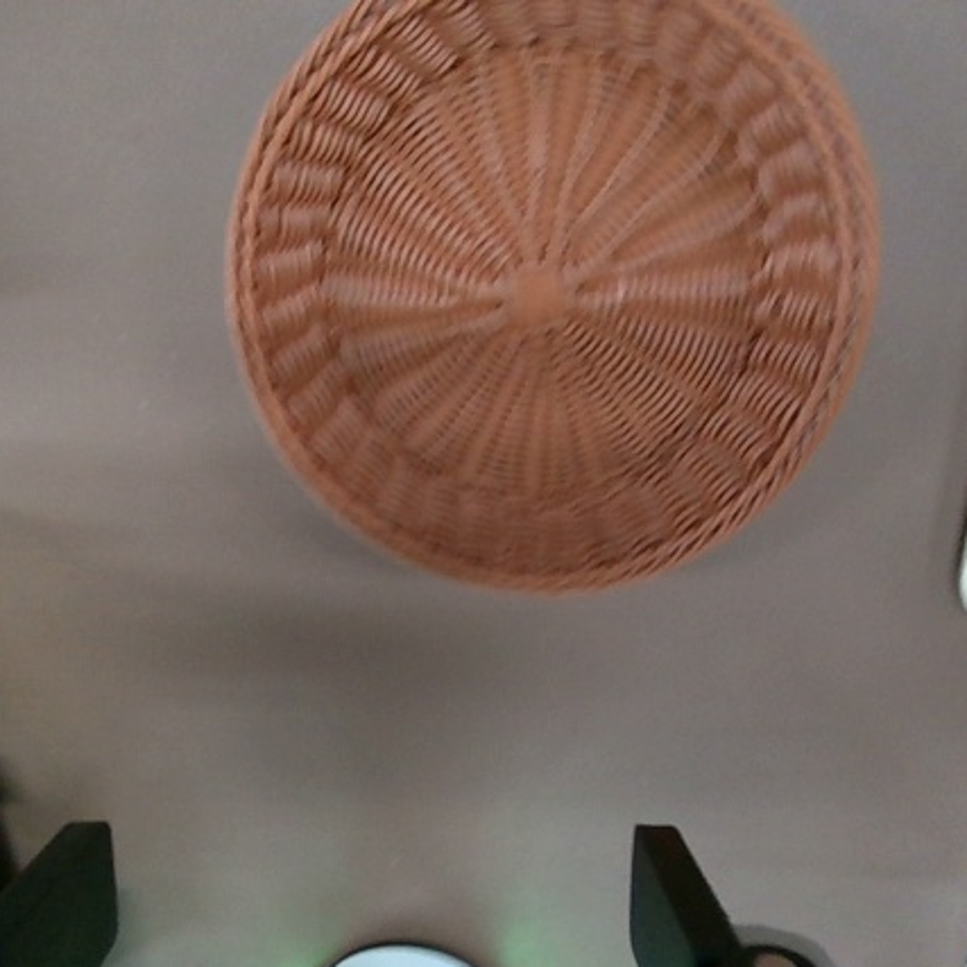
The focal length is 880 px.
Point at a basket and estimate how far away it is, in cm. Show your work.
Pixel: (553, 247)
Edge pixels: (229, 295), (873, 295)
Span in the image = 873 − 229 = 644 px
Actual span ≈ 28.9 cm
Depth = focal length × actual span / span in the image = 880 × 28.9 / 644 = 39.5 cm
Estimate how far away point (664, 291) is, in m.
0.433
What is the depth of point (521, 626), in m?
0.534
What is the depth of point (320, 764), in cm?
59.8
